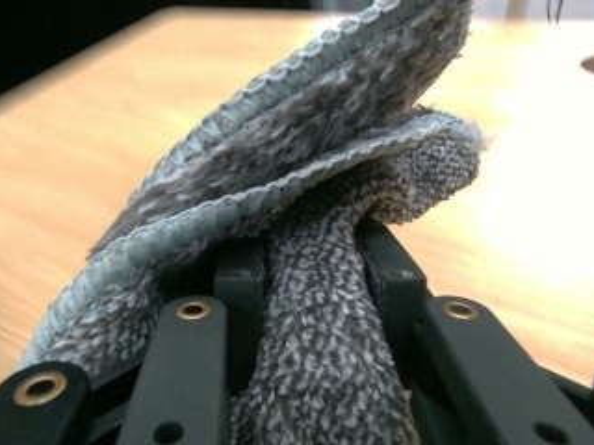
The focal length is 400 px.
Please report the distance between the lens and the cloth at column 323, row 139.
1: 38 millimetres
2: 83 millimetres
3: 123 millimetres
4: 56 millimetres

2

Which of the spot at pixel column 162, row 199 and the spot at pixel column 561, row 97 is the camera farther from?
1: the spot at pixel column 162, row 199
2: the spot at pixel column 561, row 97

2

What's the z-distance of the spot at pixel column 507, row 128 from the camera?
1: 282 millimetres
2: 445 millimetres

1

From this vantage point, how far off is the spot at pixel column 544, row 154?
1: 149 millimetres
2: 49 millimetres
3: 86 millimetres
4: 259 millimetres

4

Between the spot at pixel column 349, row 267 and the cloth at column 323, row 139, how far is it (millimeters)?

26 millimetres

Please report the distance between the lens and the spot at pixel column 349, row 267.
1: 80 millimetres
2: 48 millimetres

1

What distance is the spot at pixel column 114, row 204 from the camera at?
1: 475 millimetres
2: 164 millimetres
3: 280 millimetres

3

